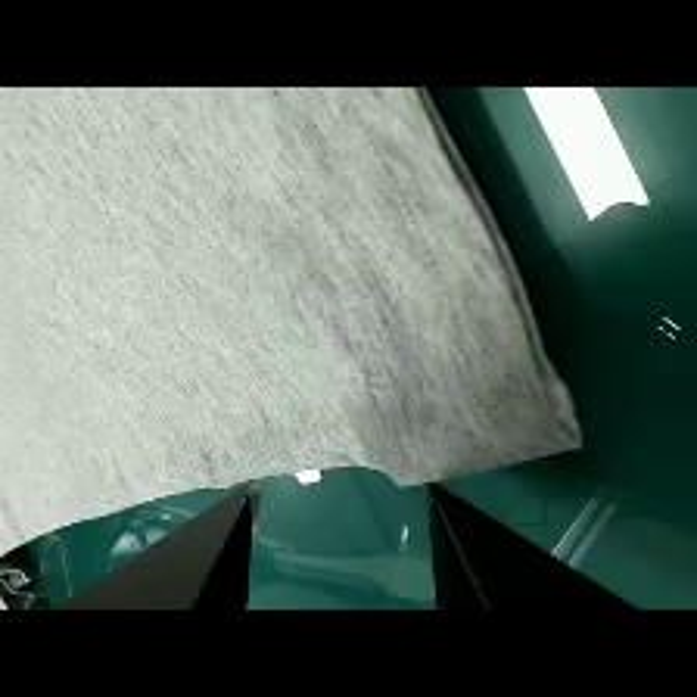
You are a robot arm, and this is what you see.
Measured from the camera, the closer of the surface at [477, 570] and the surface at [633, 592] is the surface at [477, 570].
Between the surface at [213, 552] and the surface at [437, 561], the one closer to the camera is the surface at [213, 552].
The Euclidean distance from the surface at [695, 318] to the surface at [437, 561] measures 0.084 m.
The distance from the camera to the surface at [695, 318] is 0.158 m.
The image puts the surface at [692, 471] at a depth of 0.174 m.
As far as I can tell, the surface at [695, 322] is 0.158 m from the camera.
